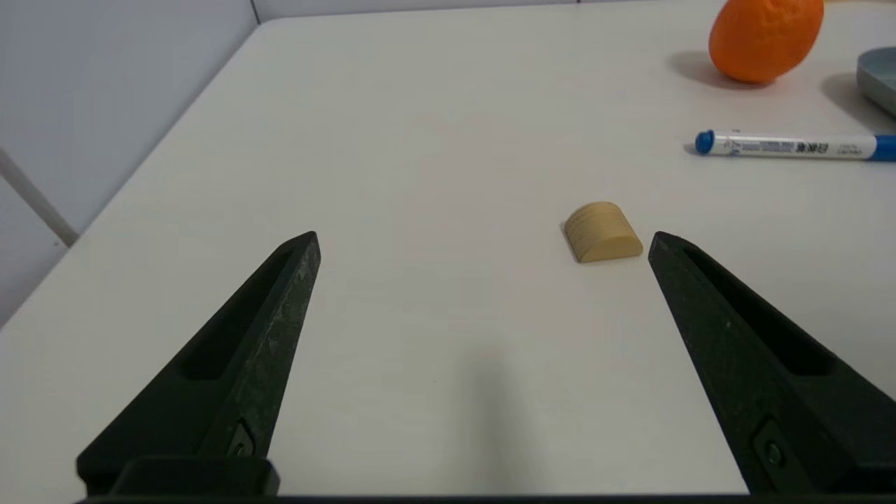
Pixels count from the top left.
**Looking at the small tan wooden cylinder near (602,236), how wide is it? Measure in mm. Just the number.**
33

